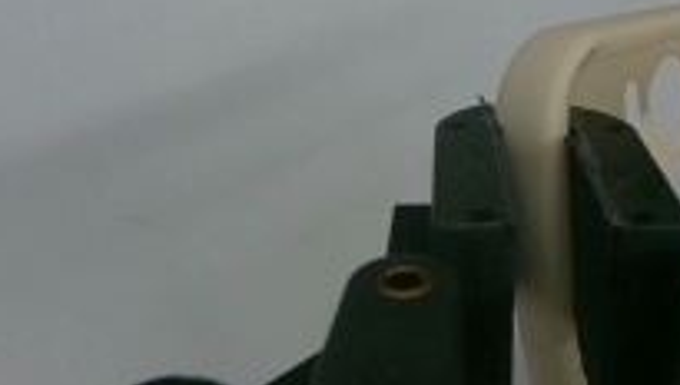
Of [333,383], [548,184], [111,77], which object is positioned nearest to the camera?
[333,383]

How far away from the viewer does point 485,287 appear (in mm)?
79

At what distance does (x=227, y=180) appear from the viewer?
253 millimetres

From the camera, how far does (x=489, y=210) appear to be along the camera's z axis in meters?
0.08

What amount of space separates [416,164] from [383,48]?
53mm

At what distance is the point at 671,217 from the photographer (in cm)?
7.3

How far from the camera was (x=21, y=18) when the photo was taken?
26.2 cm

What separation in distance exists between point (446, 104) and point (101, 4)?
5.22 inches

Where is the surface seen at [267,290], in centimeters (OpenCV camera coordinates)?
(-2.2, 3.0, 24.1)

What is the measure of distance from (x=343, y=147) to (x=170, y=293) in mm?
78

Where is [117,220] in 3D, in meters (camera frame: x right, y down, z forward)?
(-0.067, 0.008, 0.240)

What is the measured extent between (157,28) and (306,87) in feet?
0.19

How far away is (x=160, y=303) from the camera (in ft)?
0.76

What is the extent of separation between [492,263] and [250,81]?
0.21 metres

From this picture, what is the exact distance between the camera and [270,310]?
0.782 ft

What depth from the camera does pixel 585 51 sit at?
10.3cm

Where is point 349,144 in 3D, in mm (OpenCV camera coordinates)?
(4, -18, 271)

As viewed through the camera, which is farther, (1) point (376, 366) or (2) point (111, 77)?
(2) point (111, 77)

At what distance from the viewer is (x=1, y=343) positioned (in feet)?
0.72

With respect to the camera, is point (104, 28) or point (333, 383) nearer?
point (333, 383)

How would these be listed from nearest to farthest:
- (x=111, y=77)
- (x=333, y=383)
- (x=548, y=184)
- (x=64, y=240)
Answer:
1. (x=333, y=383)
2. (x=548, y=184)
3. (x=64, y=240)
4. (x=111, y=77)

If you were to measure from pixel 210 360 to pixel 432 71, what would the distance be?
0.14 metres

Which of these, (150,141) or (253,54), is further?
(253,54)
